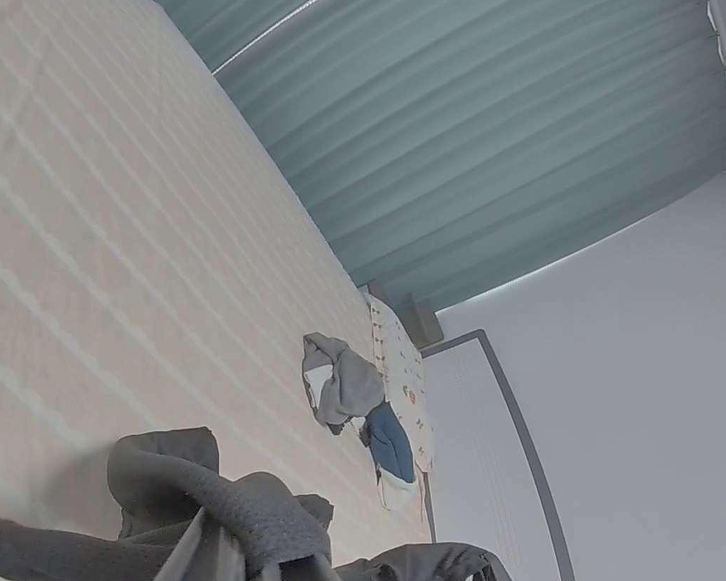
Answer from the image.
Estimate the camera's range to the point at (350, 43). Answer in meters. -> Roughly 1.42 metres from the viewpoint.
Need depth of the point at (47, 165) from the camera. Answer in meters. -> Approximately 0.32 metres.
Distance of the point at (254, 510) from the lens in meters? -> It's about 0.07 metres away.
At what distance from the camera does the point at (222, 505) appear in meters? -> It's 0.07 metres away.
